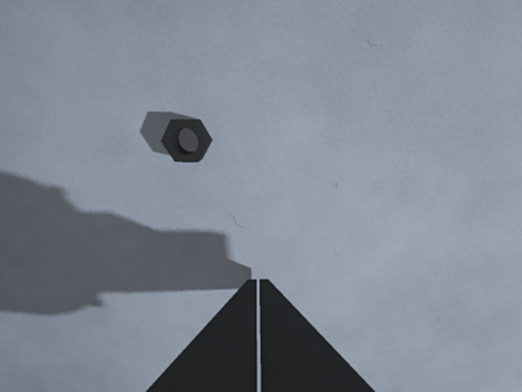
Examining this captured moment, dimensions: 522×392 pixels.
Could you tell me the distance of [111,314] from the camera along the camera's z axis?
10.5 cm

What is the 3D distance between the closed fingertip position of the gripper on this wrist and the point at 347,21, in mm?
94

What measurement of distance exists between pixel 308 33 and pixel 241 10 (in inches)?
0.80

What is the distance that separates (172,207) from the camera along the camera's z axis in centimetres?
8.8

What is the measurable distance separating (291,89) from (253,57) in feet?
0.048

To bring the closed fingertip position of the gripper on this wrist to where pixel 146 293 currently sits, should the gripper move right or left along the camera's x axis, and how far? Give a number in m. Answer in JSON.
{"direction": "left", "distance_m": 0.048}

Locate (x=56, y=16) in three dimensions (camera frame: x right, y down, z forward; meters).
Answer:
(-0.059, -0.051, 0.068)

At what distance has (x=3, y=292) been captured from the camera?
0.102 m

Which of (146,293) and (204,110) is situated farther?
(146,293)

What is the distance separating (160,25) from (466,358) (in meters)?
0.186

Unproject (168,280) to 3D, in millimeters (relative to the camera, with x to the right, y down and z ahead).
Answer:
(-39, 35, 99)

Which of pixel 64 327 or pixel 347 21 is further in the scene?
pixel 64 327

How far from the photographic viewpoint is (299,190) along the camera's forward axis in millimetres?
86

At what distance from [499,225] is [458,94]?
54 mm

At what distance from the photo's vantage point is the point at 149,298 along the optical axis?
0.336ft

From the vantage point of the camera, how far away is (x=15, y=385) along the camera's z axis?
122mm

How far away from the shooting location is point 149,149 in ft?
0.265

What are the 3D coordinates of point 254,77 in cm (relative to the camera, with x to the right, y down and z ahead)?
(-0.2, -3.6, 7.3)

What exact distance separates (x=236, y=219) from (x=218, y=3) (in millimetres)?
67

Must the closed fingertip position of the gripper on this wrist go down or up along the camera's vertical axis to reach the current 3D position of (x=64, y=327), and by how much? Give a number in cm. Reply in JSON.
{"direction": "down", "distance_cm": 2.3}

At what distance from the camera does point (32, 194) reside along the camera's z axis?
86 mm

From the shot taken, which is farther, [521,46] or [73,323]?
[73,323]

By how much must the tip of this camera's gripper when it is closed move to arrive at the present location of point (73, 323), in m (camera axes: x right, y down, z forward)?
(-0.084, 0.021, 0.013)

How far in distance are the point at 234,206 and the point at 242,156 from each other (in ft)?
0.061

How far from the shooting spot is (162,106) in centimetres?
7.6
